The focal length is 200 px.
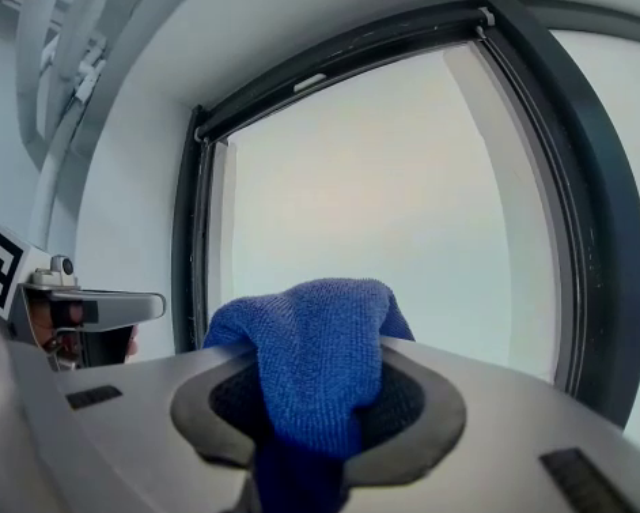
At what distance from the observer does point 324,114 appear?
448mm

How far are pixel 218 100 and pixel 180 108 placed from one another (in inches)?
5.52

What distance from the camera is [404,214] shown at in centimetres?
36.3

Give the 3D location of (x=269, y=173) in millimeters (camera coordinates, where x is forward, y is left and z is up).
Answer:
(515, 137, 222)

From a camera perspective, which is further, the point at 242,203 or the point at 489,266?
the point at 242,203

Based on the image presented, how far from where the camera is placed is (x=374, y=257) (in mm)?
387

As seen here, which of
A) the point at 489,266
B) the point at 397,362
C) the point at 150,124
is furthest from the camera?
the point at 150,124

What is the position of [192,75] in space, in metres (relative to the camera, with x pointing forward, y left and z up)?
(0.418, 0.395, 0.536)

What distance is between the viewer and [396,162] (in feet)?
1.214

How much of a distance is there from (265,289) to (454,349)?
420 mm

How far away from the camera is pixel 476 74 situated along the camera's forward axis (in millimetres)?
275

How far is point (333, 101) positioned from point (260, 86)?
19.8 cm

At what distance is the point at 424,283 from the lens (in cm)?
34.4

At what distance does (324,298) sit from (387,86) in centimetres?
52.6

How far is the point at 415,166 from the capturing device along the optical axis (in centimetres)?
35.3

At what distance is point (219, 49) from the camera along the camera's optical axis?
1.163ft

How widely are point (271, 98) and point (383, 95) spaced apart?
0.281m

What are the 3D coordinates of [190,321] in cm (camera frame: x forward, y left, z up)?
(50.9, 35.3, -18.8)

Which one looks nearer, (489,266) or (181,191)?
(489,266)

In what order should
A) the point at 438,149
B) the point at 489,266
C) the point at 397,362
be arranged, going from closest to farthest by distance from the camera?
1. the point at 397,362
2. the point at 489,266
3. the point at 438,149

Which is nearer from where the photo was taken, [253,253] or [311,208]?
[311,208]

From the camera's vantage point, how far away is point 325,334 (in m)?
0.080

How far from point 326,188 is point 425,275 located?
0.272m
